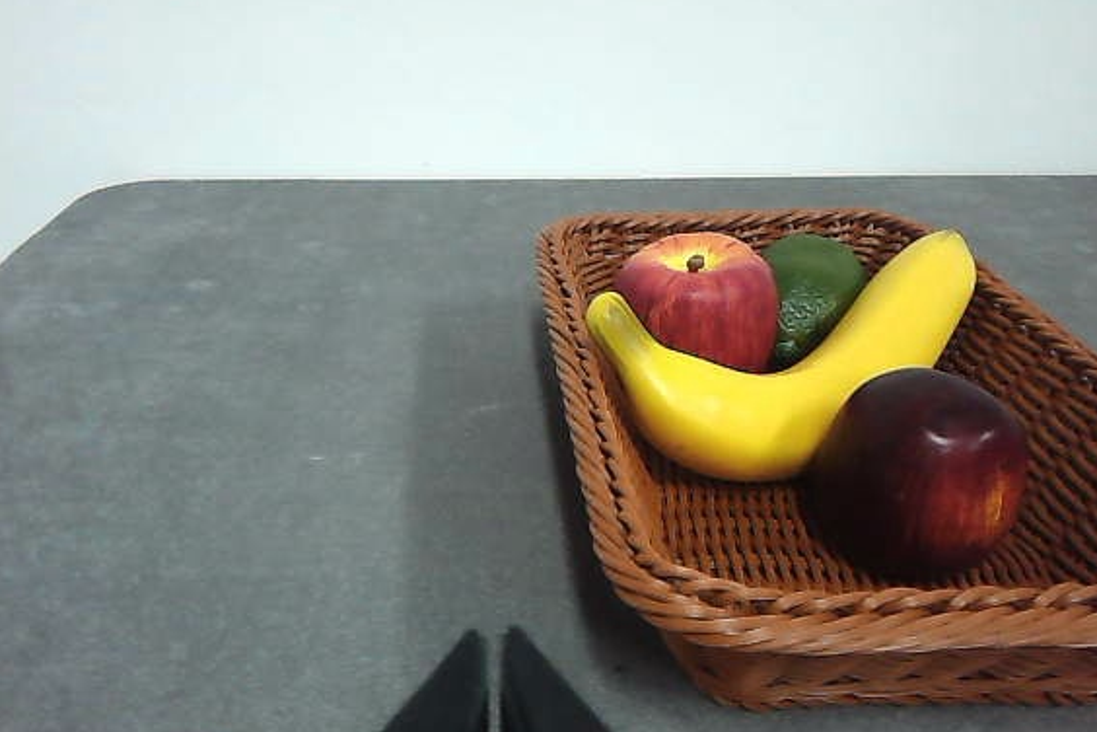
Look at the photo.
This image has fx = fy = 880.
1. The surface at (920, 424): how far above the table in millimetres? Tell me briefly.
The surface at (920, 424) is 65 mm above the table.
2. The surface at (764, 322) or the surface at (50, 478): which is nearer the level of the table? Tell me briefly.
Of the surface at (764, 322) and the surface at (50, 478), the surface at (50, 478) is lower.
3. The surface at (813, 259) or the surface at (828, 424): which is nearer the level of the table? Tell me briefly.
The one that's lower is the surface at (828, 424).
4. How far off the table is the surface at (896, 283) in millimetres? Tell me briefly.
Measured up from the table, the surface at (896, 283) is at 64 mm.
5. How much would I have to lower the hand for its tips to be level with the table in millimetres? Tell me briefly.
The tool tip's height over the table is 114 mm.
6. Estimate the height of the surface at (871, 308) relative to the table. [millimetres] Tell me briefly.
The surface at (871, 308) is 58 mm above the table.
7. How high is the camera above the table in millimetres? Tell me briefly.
The lens's height over the table is 206 mm.
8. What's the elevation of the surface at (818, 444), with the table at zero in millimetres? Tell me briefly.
Relative to the table, the height of the surface at (818, 444) is 37 mm.
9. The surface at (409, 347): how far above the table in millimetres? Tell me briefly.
Relative to the table, the height of the surface at (409, 347) is 0 mm.
